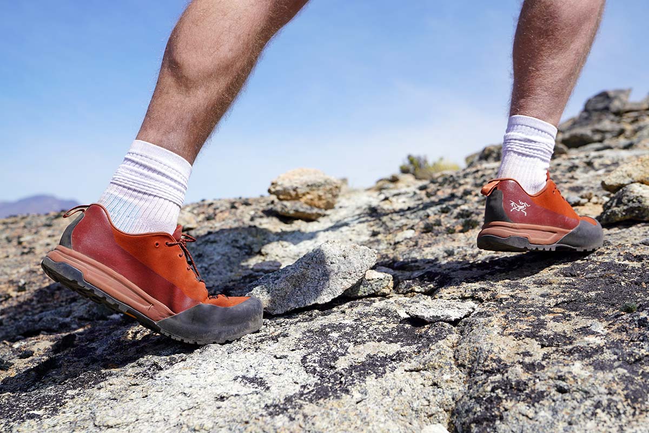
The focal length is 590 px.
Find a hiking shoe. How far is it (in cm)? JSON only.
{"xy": [146, 280], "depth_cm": 77.5}
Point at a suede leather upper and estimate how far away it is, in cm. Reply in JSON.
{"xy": [144, 261], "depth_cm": 77.1}
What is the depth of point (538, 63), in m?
0.902
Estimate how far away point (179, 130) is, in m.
0.749
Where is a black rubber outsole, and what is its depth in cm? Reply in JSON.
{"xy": [107, 300], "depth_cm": 73.7}
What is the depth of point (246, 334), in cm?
84.5
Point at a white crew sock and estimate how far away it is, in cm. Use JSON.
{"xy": [147, 189], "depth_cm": 75.8}
